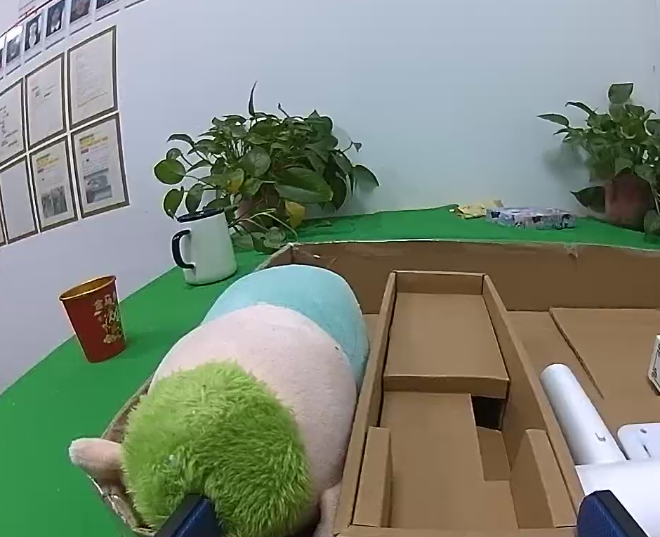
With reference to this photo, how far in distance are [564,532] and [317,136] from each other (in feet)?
3.820

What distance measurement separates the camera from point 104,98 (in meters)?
1.203

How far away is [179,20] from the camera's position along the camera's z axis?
3.666ft

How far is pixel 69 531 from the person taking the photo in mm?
248

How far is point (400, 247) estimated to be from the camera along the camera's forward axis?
438 millimetres

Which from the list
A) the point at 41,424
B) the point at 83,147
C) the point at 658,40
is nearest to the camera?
the point at 41,424

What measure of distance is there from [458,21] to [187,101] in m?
0.786

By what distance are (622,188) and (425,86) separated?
0.594m

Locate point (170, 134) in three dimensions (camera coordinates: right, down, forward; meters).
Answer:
(-0.482, -0.419, 1.213)

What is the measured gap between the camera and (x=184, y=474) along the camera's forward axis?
4.40 inches

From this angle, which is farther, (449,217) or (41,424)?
(449,217)

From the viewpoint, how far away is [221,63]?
1.152 metres

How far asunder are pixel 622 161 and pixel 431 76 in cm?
55.0

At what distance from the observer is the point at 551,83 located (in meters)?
1.047

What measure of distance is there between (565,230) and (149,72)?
1.262m

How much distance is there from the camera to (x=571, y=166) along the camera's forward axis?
1094 mm

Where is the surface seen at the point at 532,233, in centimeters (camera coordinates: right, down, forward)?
(46.3, -9.8, 93.6)

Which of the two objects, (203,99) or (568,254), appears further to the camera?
(203,99)

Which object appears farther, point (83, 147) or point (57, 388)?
point (83, 147)

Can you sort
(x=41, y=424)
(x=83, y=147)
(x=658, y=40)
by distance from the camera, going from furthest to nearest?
(x=83, y=147), (x=658, y=40), (x=41, y=424)

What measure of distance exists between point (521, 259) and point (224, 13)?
1.152 meters

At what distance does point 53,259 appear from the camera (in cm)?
140.4

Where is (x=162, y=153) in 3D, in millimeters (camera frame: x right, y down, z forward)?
(-511, -367, 1231)
